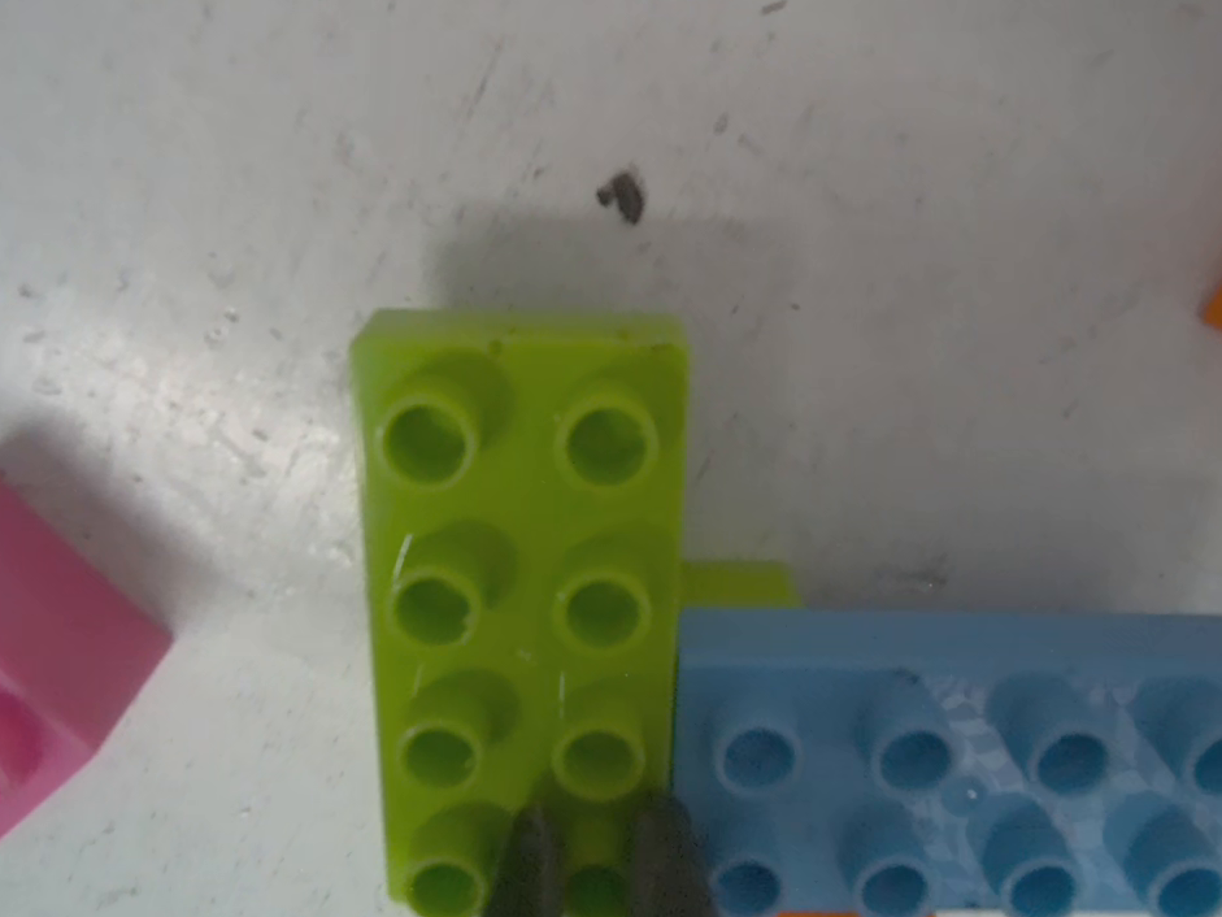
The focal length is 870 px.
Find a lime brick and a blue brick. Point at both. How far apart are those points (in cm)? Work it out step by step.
Lime brick: pixel (520, 599), depth ≈ 8.2 cm
Blue brick: pixel (975, 763), depth ≈ 8.9 cm
Difference across the image ≈ 5.0 cm
Depth difference = 8.9 - 8.2 = 0.7 cm
Distance = sqrt(difference across the image^2 + depth difference^2) = sqrt(5.0^2 + 0.7^2) = 5.0 cm
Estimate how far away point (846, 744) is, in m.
0.09
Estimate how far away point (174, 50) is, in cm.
8.8
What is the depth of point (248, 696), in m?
0.11
